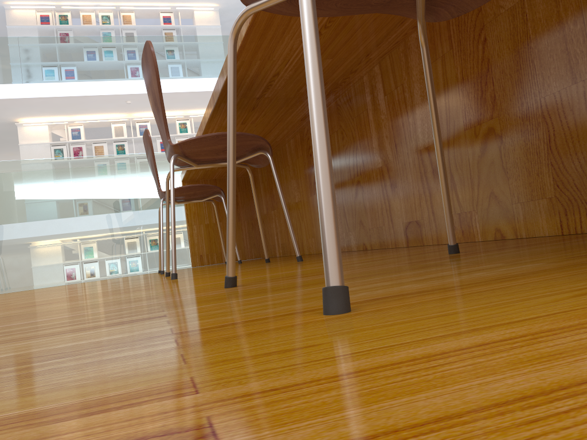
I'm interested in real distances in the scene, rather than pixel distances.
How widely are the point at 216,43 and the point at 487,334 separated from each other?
29.4 ft

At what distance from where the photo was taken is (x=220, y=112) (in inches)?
71.6

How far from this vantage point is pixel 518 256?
57 centimetres

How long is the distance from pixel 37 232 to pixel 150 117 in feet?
21.0

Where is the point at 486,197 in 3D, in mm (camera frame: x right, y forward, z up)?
(428, 1125, 50)

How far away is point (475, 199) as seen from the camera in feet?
3.82

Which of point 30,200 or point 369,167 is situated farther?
point 30,200

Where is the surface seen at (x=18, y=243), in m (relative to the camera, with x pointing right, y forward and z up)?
(-1.60, 2.96, -0.14)

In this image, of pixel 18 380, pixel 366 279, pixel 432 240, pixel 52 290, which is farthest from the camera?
pixel 52 290

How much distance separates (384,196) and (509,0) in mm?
705

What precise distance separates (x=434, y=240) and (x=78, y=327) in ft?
3.51

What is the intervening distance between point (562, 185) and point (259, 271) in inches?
25.0

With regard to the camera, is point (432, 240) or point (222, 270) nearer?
point (432, 240)

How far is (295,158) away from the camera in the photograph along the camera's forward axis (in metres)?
2.41

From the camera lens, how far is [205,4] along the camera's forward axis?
9.53 metres

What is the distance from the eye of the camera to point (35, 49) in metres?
7.72

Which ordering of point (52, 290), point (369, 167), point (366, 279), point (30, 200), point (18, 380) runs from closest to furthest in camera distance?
point (18, 380) < point (366, 279) < point (369, 167) < point (52, 290) < point (30, 200)

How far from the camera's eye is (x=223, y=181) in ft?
11.0

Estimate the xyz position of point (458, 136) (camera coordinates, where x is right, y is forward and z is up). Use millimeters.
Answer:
(388, 1198, 198)

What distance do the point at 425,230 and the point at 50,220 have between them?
8.01 ft

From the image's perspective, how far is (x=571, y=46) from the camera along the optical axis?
87 cm

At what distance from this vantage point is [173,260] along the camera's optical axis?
4.53 feet

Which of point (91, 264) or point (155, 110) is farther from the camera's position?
point (91, 264)
